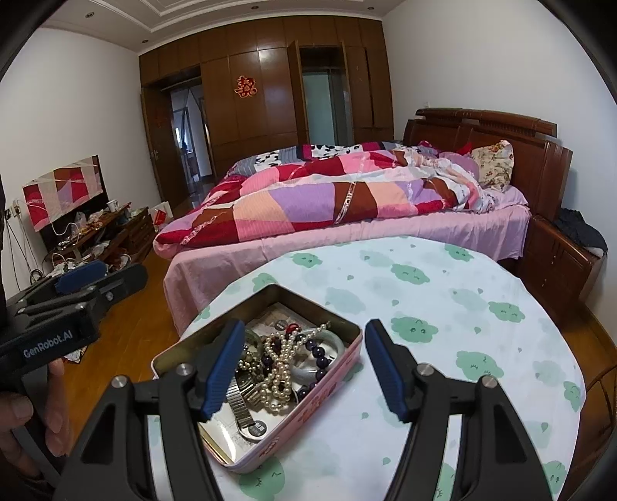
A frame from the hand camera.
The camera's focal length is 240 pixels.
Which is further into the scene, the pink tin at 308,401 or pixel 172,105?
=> pixel 172,105
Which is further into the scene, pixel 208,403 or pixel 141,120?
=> pixel 141,120
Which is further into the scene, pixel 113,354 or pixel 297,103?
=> pixel 297,103
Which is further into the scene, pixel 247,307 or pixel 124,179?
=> pixel 124,179
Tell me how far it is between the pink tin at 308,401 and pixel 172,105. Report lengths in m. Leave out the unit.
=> 4.73
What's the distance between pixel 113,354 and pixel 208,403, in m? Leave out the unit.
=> 1.43
